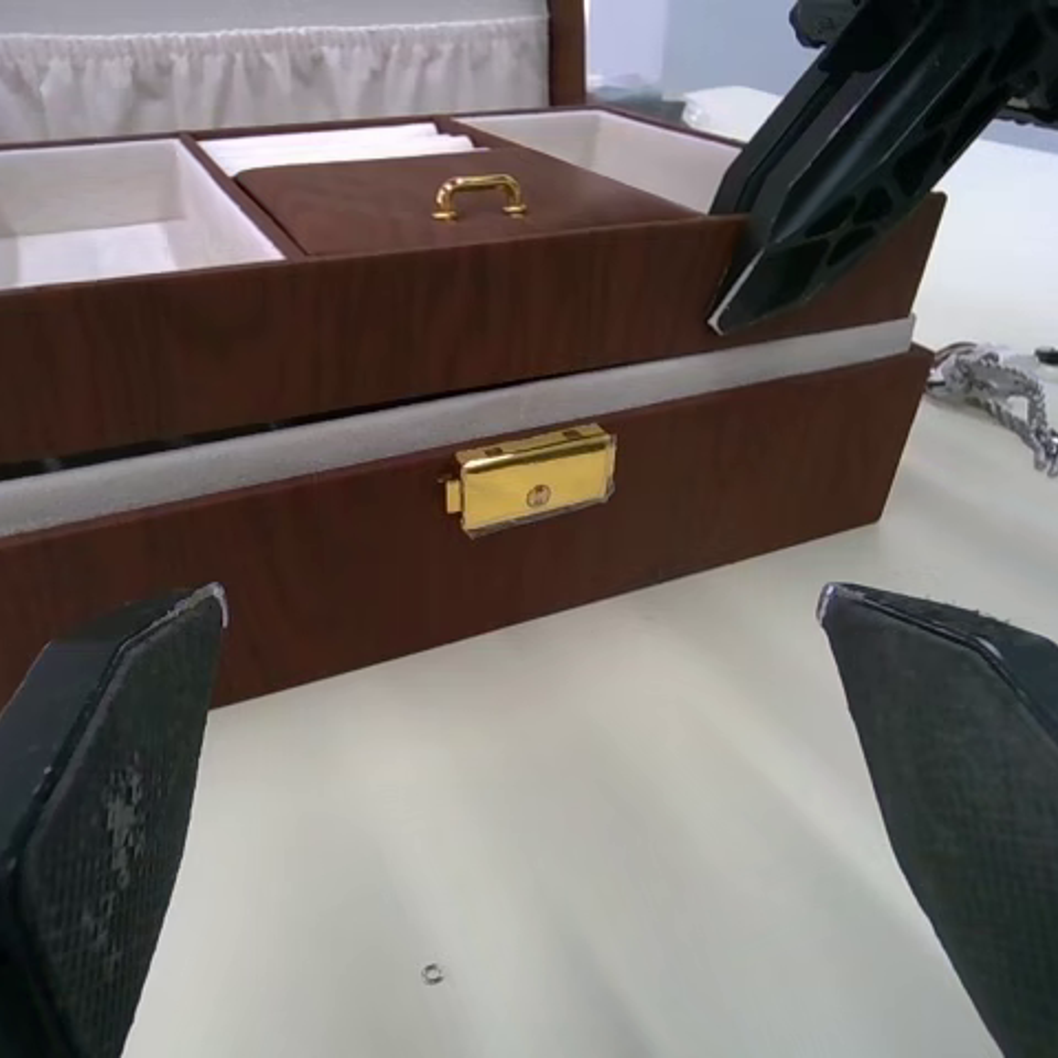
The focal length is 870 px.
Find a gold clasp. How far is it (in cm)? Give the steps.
Pixel: (545, 474)
Edges: (446, 498), (613, 461)
Size in pixels = sqrt((613 - 446)**2 + (498 - 461)**2) = 171 px
True size ~ 3.6 cm
Distance from the camera = focal length * true size / size in pixels = 870 * 3.6 / 171 = 18.3 cm
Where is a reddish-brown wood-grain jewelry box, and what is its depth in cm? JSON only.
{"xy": [225, 358], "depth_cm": 14.8}
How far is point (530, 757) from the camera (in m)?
0.169
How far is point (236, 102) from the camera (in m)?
0.294
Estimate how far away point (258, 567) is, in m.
0.165
